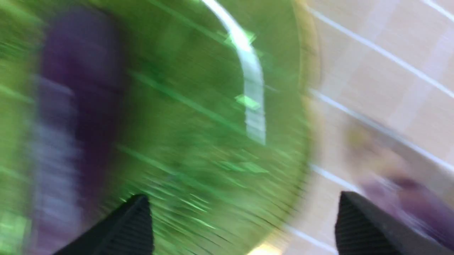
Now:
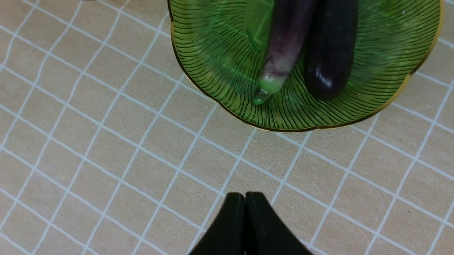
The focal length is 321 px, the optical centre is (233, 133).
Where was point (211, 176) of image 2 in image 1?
out of view
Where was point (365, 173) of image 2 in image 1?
out of view
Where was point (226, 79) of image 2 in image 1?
out of view
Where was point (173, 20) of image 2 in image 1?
out of view
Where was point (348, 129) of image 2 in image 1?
out of view
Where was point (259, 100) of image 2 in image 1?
out of view
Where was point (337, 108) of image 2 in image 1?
out of view
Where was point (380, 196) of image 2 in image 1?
out of view
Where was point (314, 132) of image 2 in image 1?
out of view
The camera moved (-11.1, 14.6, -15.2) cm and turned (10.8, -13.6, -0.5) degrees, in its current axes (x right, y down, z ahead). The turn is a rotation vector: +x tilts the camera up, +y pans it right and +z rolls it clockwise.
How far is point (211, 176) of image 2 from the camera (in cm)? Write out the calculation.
Match in image 1: out of view, so can't triangulate
Depth ≈ 33.2 cm
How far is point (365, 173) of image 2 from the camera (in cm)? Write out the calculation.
Match in image 1: out of view, so can't triangulate
Depth ≈ 31.7 cm
